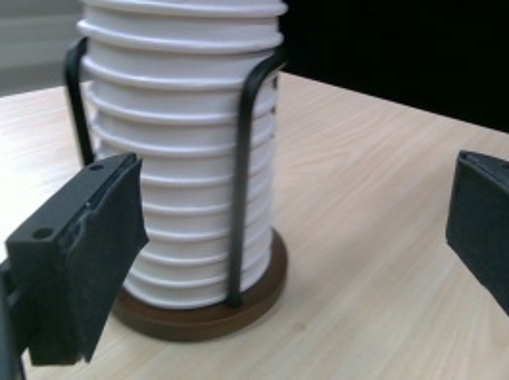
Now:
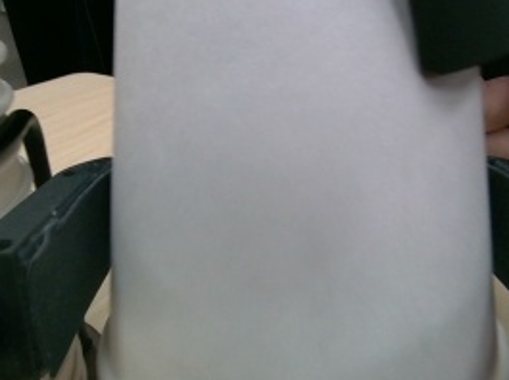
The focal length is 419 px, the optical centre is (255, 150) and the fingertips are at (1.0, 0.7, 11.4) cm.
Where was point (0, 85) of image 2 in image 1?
[275, 32]
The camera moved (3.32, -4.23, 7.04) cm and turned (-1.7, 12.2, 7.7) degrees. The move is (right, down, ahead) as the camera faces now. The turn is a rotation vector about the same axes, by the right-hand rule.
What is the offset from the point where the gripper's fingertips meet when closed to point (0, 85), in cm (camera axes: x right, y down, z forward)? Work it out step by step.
In image 1: (275, 32)
Lens distortion: small
Corrected for the turn = (275, 32) rotated by (1.7, -12.2, -7.7) degrees = (168, 21)
Shift in x = 168 − 0 = 168 px
Pixels from centre = 168 − 255 = -87 px
Depth = (focal length × move right − pixels from centre × move ahead) / shift = (419 × 3.32 − (-87) × 7.04) / 168 = (1391.08 − (-612.48)) / 168 = 2003.56 / 168 = 11.9 cm
Right of the camera = (x − centre x) × depth / focal length = (0 − 255) × 11.9 / 419 = -7.2 cm
Down from the camera = (y − centre y) × depth / focal length = (85 − 150) × 11.9 / 419 = -1.8 cm
Offset = (right, down, depth) − fingertips = (-7.2, -1.8, 11.9) − (1.0, 0.7, 11.4) = (-8.2, -2.5, 0.5) cm
If I closed now, would that point be between the fingertips? no
